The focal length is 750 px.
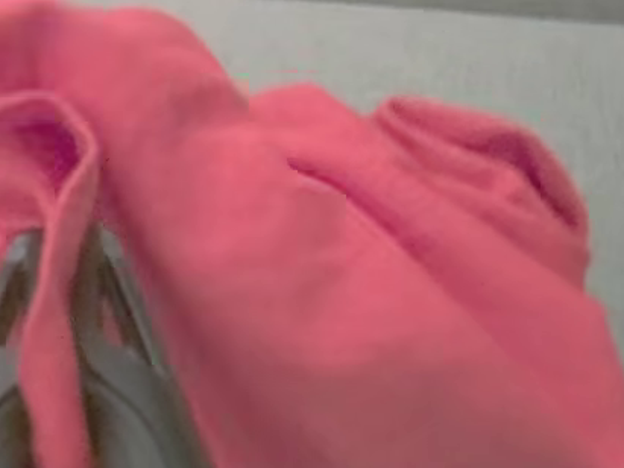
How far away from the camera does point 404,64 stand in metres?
0.29

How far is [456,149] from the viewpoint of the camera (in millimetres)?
144

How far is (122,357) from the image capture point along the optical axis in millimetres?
79

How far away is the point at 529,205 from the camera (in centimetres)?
14.1

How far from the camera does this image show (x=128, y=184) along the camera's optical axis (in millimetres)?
100

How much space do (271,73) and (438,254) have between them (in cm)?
17.1

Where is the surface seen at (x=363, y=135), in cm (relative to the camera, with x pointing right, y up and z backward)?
(0.8, 1.6, -13.3)

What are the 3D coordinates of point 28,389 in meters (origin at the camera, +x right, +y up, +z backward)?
(-0.028, -0.017, -0.074)

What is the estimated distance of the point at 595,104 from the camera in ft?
0.91

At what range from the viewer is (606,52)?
0.30 meters

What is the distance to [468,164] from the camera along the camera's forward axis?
0.466 feet

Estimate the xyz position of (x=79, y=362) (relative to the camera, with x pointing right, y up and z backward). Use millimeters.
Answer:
(-24, -14, -79)

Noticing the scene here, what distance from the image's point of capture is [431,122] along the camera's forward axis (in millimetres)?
150
